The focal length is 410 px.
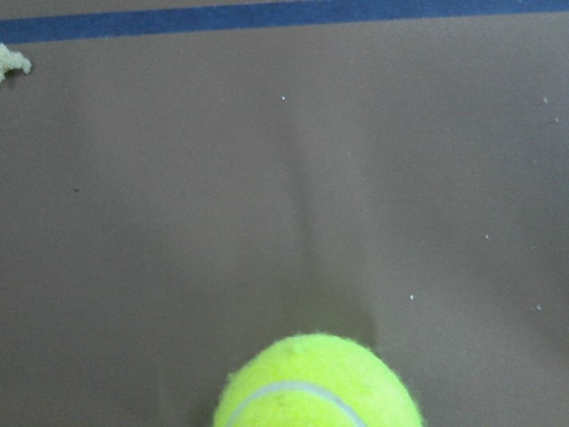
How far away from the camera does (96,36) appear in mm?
166

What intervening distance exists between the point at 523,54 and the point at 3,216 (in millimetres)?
224

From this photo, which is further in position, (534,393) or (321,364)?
(534,393)

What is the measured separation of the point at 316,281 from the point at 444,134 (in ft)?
0.266

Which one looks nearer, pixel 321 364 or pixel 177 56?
pixel 321 364

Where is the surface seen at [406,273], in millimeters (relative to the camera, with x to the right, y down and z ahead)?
(51, 24, 171)

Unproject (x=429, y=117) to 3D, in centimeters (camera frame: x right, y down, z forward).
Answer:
(6.0, -4.1, 17.2)

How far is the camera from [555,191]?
0.174m

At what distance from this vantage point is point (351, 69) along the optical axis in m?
0.170

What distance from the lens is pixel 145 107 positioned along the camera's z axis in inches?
6.57

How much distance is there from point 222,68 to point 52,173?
0.081 m

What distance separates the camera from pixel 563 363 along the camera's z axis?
0.571ft

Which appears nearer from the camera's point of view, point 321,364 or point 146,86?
point 321,364

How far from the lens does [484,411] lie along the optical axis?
17.3cm

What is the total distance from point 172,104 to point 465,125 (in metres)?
0.121

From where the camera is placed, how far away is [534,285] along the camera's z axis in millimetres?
173

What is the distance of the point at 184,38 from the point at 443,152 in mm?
116

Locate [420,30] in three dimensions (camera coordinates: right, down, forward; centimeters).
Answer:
(5.6, -7.7, 17.1)

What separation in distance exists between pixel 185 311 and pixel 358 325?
2.81 inches

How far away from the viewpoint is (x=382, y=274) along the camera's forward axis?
0.171 meters

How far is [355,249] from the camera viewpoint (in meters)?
0.170
